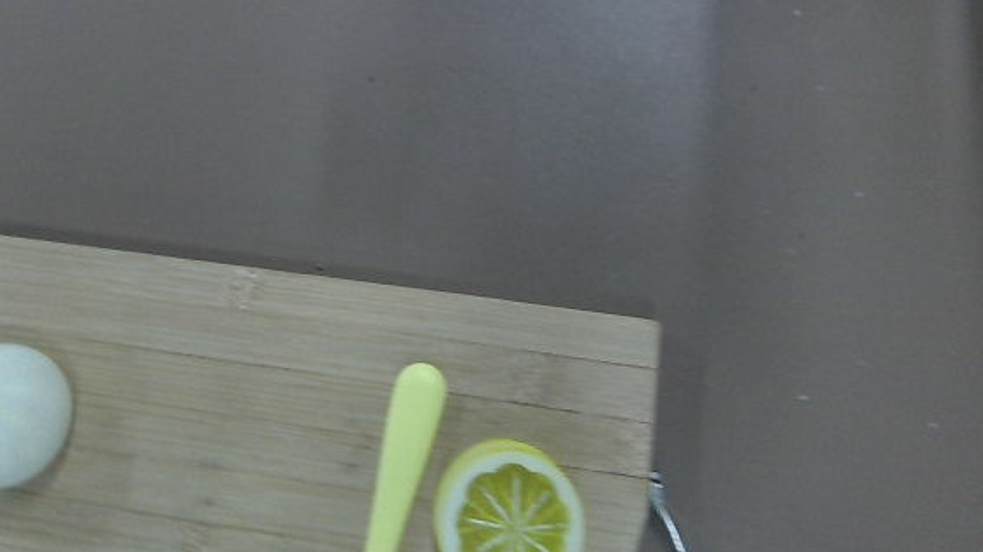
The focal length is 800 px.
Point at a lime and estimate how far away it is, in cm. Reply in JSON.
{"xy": [507, 521], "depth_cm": 32.0}
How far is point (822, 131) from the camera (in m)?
0.377
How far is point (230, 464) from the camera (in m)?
0.347
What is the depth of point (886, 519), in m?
0.340
